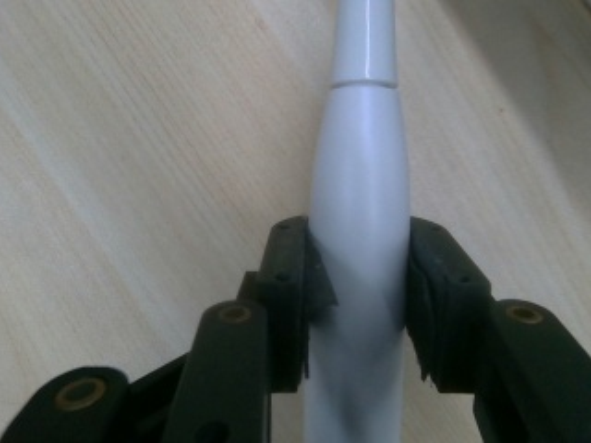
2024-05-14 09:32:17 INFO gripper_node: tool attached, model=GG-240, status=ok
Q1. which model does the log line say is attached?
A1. GG-240

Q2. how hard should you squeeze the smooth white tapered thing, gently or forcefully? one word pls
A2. gently

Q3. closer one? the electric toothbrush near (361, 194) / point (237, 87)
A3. The electric toothbrush near (361, 194)

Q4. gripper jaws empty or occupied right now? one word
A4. occupied

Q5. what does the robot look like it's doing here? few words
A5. gripping a white toothbrush-like handle

